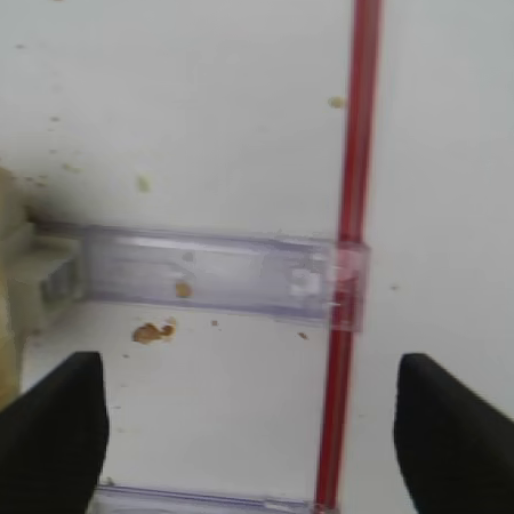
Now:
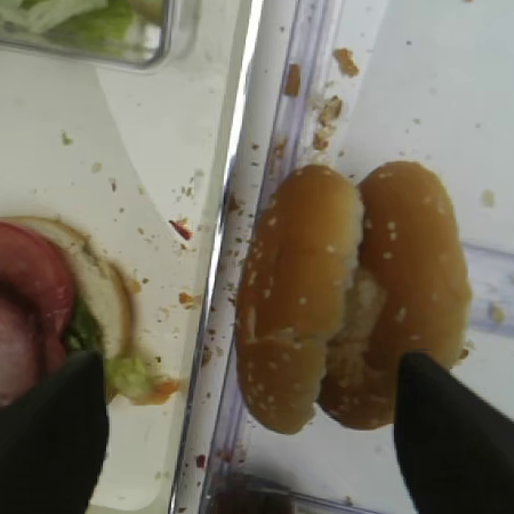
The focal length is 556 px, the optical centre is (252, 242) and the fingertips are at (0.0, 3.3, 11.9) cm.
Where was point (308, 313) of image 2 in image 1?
out of view
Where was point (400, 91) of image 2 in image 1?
[31, 93]
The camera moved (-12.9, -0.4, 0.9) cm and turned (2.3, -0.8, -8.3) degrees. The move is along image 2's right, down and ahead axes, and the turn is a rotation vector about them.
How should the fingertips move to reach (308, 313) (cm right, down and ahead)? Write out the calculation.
Same point in image 1: out of view, so can't triangulate
Depth by eye ≈ 14.4 cm
Right of the camera = (x - centre x) * depth / focal length = (308 - 252) * 14.4 / 556 = 1.5 cm
Down from the camera = (y - centre y) * depth / focal length = (313 - 242) * 14.4 / 556 = 1.8 cm
Offset = (right, down, depth) - fingertips = (1.5, 1.8, 14.4) - (0.0, 3.3, 11.9) = (1.5, -1.5, 2.5) cm
Between the fingers? no
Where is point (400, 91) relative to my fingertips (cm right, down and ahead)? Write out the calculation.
Same point in image 1: (31, 93)
Lens distortion: small
With the camera's turn undone = (31, 93) rotated by (-2.3, 0.8, 8.3) degrees = (64, 88)
Shift in x = 64 - 400 = -336 px
Pixels from centre = 64 - 252 = -188 px
Depth = (focal length * move right - pixels from centre * move ahead) / shift = (556 * (-12.9) - (-188) * 0.9) / (-336) = (-7172.4 - (-169.2)) / (-336) = -7003.2 / (-336) = 20.8 cm
Right of the camera = (x - centre x) * depth / focal length = (400 - 252) * 20.8 / 556 = 5.5 cm
Down from the camera = (y - centre y) * depth / focal length = (91 - 242) * 20.8 / 556 = -5.6 cm
Offset = (right, down, depth) - fingertips = (5.5, -5.6, 20.8) - (0.0, 3.3, 11.9) = (5.5, -8.9, 8.9) cm
Between the fingers? no
